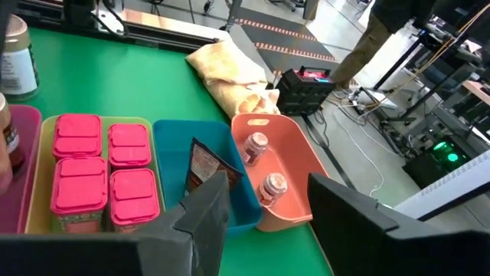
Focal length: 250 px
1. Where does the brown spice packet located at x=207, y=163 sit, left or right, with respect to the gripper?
left
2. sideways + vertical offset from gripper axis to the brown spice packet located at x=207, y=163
6.6 centimeters to the left, 9.2 centimeters down
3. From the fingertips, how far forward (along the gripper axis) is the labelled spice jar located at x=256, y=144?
31.4 centimeters
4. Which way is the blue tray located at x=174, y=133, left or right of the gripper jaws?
left
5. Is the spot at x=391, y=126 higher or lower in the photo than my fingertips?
higher
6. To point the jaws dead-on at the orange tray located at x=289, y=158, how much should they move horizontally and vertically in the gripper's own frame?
7.2 centimeters to the right, 15.3 centimeters down
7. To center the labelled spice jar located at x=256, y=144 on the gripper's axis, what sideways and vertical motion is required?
0.4 centimeters to the right, 10.7 centimeters down
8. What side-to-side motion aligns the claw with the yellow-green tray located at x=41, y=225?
22.8 centimeters to the left
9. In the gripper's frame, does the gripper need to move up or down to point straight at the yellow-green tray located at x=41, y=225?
down
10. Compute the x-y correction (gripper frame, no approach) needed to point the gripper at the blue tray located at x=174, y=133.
13.1 centimeters to the left, 7.6 centimeters down
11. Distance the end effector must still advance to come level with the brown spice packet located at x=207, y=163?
20.7 centimeters
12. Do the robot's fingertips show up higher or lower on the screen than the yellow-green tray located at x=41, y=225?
higher
